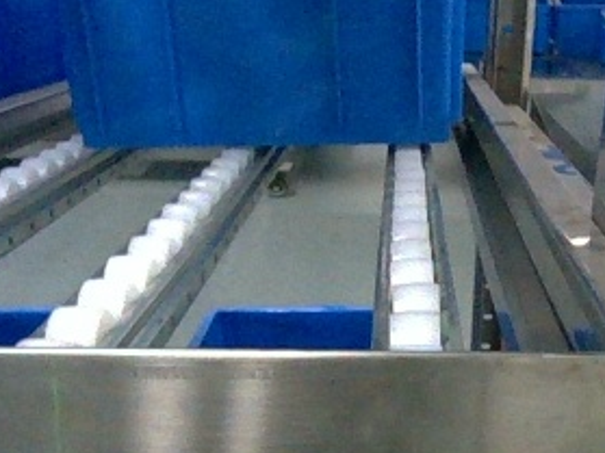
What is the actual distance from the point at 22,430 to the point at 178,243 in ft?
0.778

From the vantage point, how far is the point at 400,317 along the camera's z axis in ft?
1.235

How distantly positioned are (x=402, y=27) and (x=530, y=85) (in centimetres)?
33.5

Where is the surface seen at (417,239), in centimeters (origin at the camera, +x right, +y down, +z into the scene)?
(6.4, 0.8, 48.7)

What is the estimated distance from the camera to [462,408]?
26.7cm

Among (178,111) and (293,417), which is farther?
(178,111)

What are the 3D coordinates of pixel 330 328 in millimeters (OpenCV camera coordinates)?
(46, 167, 1411)

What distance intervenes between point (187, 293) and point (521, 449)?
0.262 m

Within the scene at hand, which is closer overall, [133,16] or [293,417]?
[293,417]

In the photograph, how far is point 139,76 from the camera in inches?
29.25

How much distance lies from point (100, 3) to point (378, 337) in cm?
44.3

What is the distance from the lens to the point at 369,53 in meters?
0.700

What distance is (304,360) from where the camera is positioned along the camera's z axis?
10.68 inches

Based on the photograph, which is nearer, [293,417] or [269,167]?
[293,417]

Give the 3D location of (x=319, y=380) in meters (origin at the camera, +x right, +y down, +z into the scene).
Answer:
(0.005, 0.048, 0.271)

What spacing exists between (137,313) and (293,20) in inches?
13.85

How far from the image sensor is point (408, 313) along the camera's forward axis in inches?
14.89

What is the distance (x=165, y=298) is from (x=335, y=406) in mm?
211

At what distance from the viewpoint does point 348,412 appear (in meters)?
0.272

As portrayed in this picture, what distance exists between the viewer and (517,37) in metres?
0.947

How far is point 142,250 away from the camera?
48.0 centimetres
